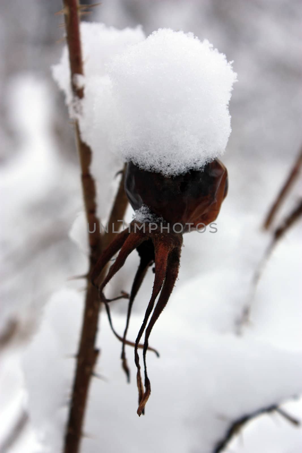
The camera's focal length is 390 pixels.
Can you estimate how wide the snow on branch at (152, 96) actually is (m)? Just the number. 0.032
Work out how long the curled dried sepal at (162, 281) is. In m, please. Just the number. 0.035
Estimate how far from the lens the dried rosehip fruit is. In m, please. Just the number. 0.071
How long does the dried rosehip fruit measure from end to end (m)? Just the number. 0.044
